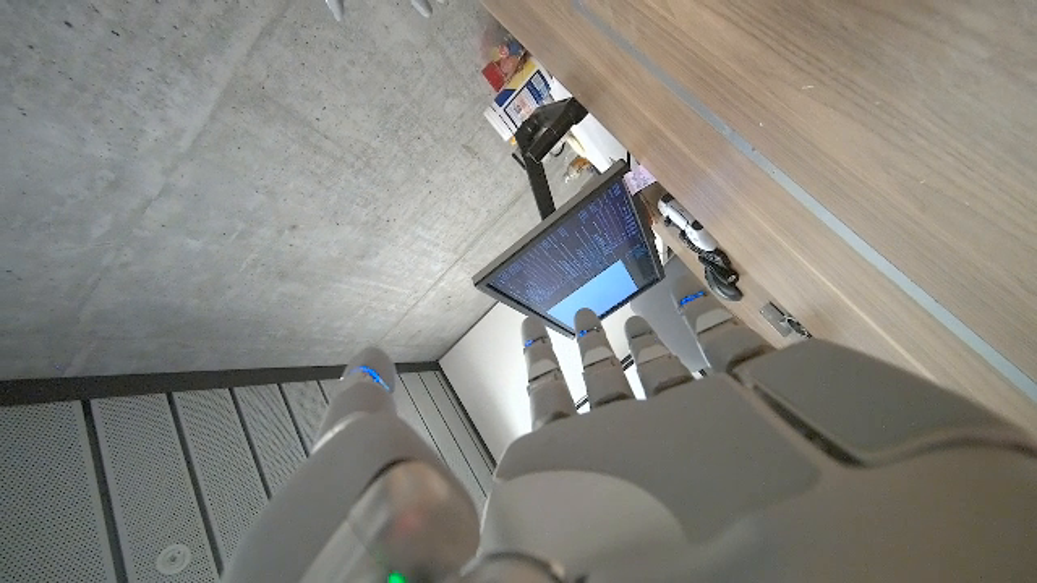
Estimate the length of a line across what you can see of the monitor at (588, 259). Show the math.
Real size ≈ 36.6 cm
Edges: (525, 312), (645, 214)
Size in the image = √((645 − 525)² + (312 − 214)²) = 155 px
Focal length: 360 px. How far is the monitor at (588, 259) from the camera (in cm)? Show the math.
Depth = focal length × real size ÷ size in the image = 360 × 36.6 ÷ 155 = 85.0 cm
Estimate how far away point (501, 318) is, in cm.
265.5
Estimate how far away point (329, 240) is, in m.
1.331
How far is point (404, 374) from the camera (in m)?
2.371
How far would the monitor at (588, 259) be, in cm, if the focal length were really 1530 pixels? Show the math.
Depth = focal length × real size ÷ size in the image = 1530 × 36.6 ÷ 155 = 361.3 cm
